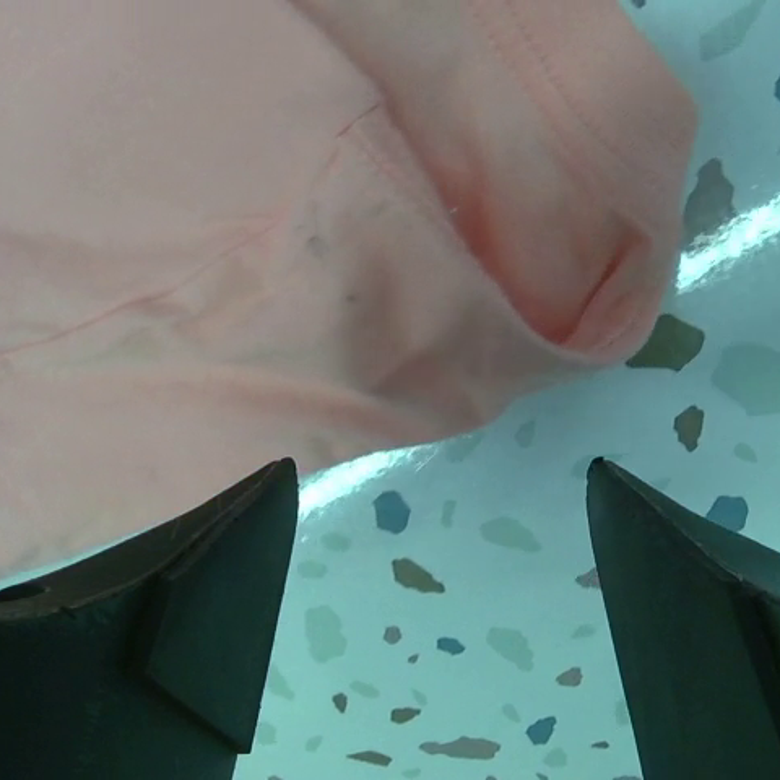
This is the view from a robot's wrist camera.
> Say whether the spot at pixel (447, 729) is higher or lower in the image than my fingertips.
Lower
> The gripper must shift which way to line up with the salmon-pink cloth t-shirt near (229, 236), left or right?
Left
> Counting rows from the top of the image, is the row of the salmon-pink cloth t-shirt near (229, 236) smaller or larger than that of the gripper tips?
Smaller
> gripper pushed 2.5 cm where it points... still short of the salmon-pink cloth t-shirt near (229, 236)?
Yep
